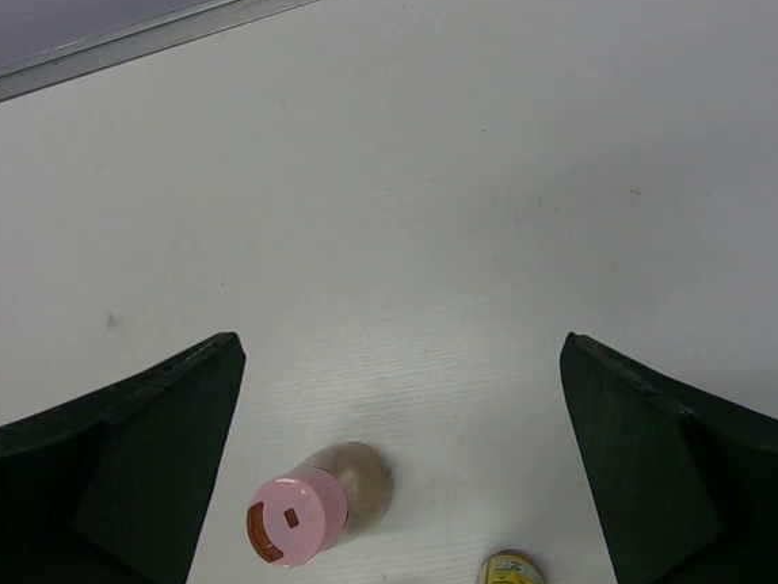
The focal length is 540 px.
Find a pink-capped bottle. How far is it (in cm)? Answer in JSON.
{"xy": [319, 506], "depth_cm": 28.3}
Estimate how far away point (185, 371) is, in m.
0.114
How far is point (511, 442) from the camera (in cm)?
36.5
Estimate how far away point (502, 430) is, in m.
0.368
